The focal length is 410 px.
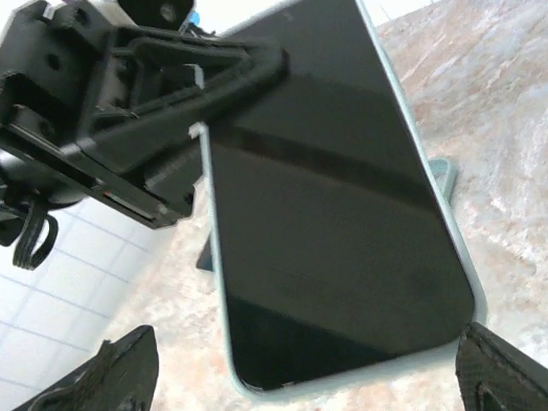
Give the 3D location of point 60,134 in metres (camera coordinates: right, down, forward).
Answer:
(-0.083, -0.028, 0.163)

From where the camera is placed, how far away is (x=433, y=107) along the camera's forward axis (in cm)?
39.4

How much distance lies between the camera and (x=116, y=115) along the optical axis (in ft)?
0.51

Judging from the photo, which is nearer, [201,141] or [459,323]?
[459,323]

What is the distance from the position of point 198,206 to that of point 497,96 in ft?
1.59

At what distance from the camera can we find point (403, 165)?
0.389ft

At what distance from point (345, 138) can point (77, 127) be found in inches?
3.98

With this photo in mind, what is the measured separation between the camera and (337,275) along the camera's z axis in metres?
0.11

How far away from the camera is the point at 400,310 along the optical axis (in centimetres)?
10.3

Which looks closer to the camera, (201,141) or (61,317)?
(201,141)

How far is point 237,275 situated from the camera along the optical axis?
0.13 metres

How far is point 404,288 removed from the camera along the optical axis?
10.4 cm

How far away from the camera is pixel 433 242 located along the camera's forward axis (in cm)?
10.6

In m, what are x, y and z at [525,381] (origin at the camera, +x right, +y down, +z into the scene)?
(0.042, 0.029, 0.065)

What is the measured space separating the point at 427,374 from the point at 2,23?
2.577ft

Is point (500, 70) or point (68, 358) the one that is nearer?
point (500, 70)

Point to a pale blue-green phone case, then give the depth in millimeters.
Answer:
(348, 383), 103 millimeters

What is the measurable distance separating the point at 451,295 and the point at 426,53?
42.1cm
